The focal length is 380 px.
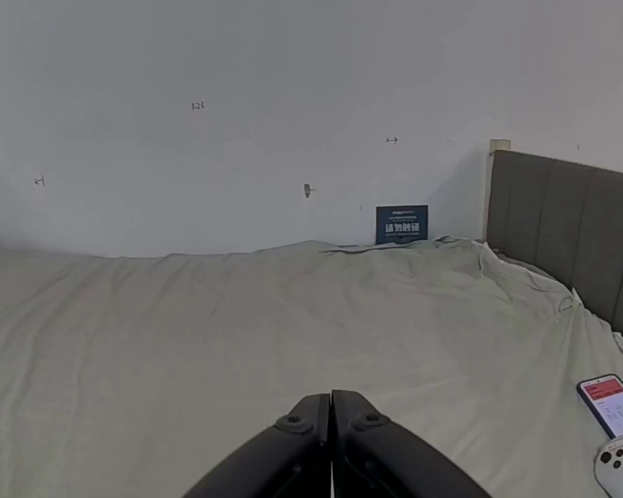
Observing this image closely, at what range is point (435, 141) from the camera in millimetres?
1157

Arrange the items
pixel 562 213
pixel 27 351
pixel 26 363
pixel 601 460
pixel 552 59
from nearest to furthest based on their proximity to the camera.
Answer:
pixel 601 460, pixel 26 363, pixel 27 351, pixel 562 213, pixel 552 59

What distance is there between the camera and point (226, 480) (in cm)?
6.6

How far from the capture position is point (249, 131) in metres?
1.14

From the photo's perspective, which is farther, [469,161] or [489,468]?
[469,161]

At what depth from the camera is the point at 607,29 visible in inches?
39.79

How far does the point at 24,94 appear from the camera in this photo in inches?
41.96

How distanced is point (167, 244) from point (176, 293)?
41.0 centimetres

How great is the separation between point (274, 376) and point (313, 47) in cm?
94.5

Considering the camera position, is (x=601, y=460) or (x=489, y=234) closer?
(x=601, y=460)

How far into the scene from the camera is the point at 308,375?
1.889 feet

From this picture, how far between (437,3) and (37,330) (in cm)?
141.2

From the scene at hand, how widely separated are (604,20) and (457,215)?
100.5 centimetres

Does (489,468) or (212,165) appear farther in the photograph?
(212,165)

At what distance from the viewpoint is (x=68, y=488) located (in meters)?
0.35

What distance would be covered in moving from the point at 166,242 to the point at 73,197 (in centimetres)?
38.8

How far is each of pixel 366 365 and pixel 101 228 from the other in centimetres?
106.5

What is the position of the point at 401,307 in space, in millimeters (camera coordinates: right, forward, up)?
(181, 758, -119)

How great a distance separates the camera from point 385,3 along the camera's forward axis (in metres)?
1.02

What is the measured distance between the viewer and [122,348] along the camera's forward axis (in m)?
0.64

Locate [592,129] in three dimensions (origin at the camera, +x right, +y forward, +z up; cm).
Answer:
(105.3, 113.8, 44.2)

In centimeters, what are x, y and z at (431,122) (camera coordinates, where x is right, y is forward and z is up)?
(37.9, 113.8, 40.2)

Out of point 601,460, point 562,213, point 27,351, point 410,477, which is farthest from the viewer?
point 562,213
